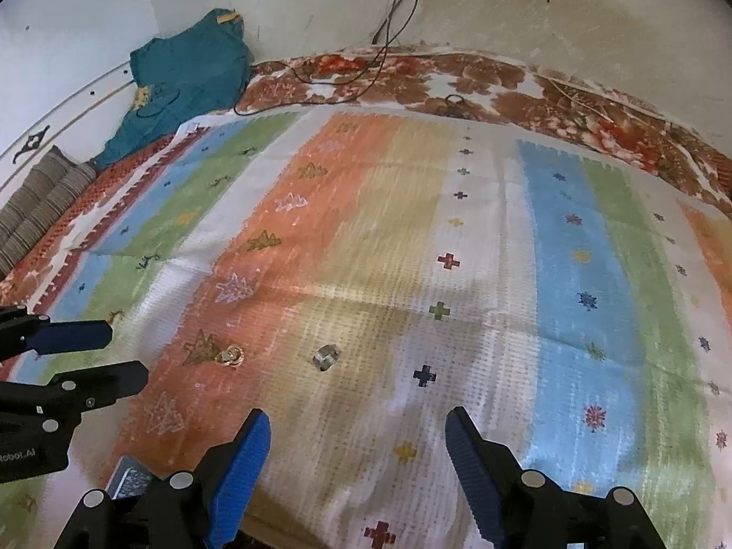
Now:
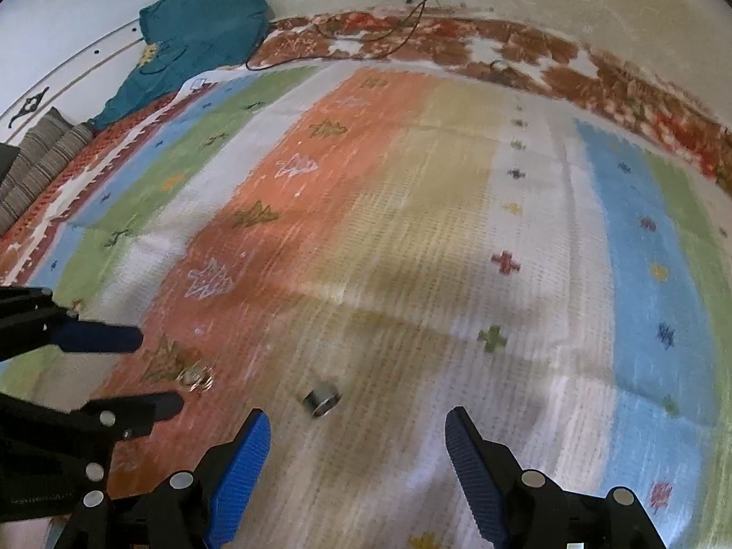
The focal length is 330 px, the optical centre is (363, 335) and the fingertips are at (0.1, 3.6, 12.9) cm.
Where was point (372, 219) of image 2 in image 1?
[352, 240]
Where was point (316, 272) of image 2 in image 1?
[314, 279]
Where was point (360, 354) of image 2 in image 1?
[349, 328]
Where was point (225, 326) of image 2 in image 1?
[250, 320]
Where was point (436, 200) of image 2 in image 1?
[398, 222]
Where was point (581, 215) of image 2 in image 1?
[511, 221]
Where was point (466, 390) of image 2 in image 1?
[422, 343]
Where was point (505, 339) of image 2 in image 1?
[448, 310]
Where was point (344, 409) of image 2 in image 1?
[341, 364]
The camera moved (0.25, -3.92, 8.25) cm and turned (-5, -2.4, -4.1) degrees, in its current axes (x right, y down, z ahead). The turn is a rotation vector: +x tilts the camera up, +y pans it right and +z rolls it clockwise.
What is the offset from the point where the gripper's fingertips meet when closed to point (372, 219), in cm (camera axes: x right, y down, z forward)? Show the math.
Same point in image 1: (352, 240)
Lens distortion: small
With the camera's turn undone = (352, 240) rotated by (5, 2.4, 4.1) degrees = (374, 208)
Parallax in y = 208 - 219 = -11 px
Pixels from centre = 208 - 335 = -127 px
Depth = (focal length · move down - pixels from centre · move ahead) / parallax = (330 · (-3.92) - (-127) · 8.25) / (-11) = (-1293.6 - (-1047.75)) / (-11) = -245.85 / (-11) = 22.3 cm
Right of the camera ≈ 0.7 cm
Down from the camera ≈ -8.2 cm
Offset = (right, down, depth) - fingertips = (0.7, -8.2, 22.3) - (0.1, 3.6, 12.9) = (0.6, -11.8, 9.4) cm
If I closed now, would that point be between the fingertips? no
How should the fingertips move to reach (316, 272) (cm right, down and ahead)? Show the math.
Same point in image 1: (314, 279)
Lens distortion: small
With the camera's turn undone = (314, 279) rotated by (5, 2.4, 4.1) degrees = (332, 246)
Parallax in y = 246 - 272 = -26 px
Pixels from centre = 246 - 335 = -89 px
Depth = (focal length · move down - pixels from centre · move ahead) / parallax = (330 · (-3.92) - (-89) · 8.25) / (-26) = (-1293.6 - (-734.25)) / (-26) = -559.35 / (-26) = 21.5 cm
Right of the camera = (x - centre x) · depth / focal length = (316 - 363) · 21.5 / 330 = -3.1 cm
Down from the camera = (y - centre y) · depth / focal length = (272 - 335) · 21.5 / 330 = -4.1 cm
Offset = (right, down, depth) - fingertips = (-3.1, -4.1, 21.5) - (0.1, 3.6, 12.9) = (-3.2, -7.7, 8.6) cm
If I closed now, would that point be between the fingertips? no
